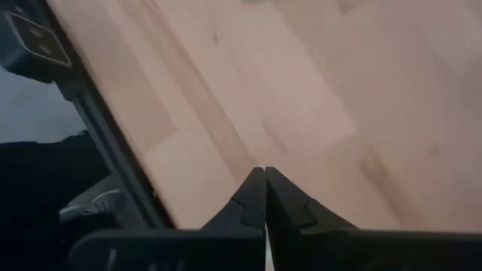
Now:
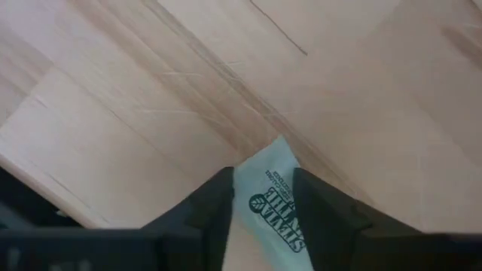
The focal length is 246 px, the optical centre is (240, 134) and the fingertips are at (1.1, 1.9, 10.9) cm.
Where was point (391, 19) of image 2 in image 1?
[333, 148]
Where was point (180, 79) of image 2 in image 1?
[220, 141]
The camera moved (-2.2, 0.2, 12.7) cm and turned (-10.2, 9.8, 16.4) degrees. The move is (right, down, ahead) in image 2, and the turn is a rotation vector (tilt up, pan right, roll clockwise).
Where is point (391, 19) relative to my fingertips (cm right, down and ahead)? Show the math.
Same point in image 1: (333, 148)
Lens distortion: small
Without the rotation = (333, 148) rotated by (10.2, -9.8, -16.4) degrees = (283, 85)
Parallax in x = 283 - 391 = -108 px
Pixels from centre = 283 - 240 = 43 px
Depth = (focal length × move right - pixels from centre × move ahead) / parallax = (246 × (-2.2) - 43 × 12.7) / (-108) = (-541.2 - 546.1) / (-108) = -1087.3 / (-108) = 10.1 cm
Right of the camera = (x - centre x) × depth / focal length = (391 - 240) × 10.1 / 246 = 6.2 cm
Down from the camera = (y - centre y) × depth / focal length = (19 - 134) × 10.1 / 246 = -4.7 cm
From the fingertips = (right, down, depth) - fingertips = (6.2, -4.7, 10.1) - (1.1, 1.9, 10.9) = (5.1, -6.6, -0.8) cm
Would the fingertips close on that exact spot? no
